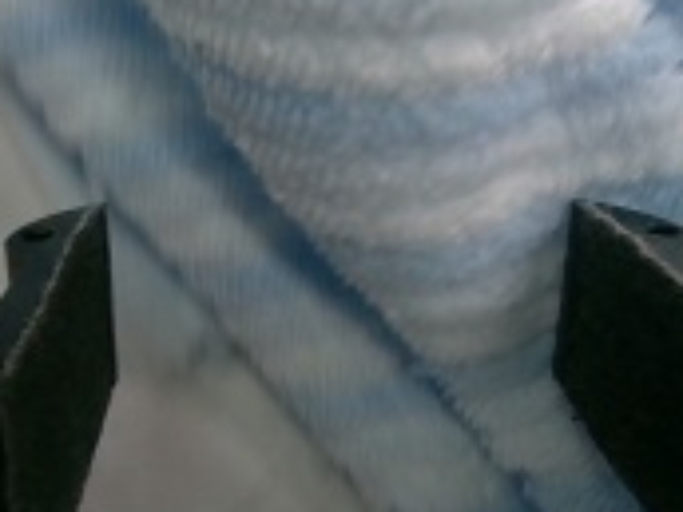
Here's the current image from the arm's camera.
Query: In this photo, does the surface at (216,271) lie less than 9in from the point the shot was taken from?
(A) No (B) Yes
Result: (B) Yes
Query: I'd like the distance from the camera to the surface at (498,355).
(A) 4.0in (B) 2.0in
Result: (A) 4.0in
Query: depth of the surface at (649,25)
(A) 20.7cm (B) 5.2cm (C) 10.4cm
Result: (C) 10.4cm
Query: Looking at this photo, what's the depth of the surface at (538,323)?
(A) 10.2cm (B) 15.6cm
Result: (A) 10.2cm
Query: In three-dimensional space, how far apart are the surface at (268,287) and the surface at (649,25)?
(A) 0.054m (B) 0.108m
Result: (A) 0.054m
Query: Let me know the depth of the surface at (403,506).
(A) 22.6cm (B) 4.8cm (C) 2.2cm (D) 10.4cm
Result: (D) 10.4cm
